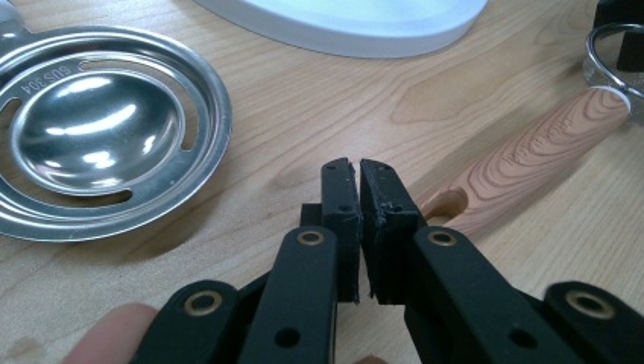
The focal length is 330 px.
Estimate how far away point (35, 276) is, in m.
0.082
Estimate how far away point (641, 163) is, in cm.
16.4
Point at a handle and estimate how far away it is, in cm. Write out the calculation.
Pixel: (539, 152)
Edge pixels: (512, 137), (543, 184)
Size in the image = √((543 - 512)² + (184 - 137)²) = 56 px
True size ≈ 1.9 cm
Distance = focal length × true size / size in the image = 330 × 1.9 / 56 = 11.2 cm
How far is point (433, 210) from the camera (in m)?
0.108
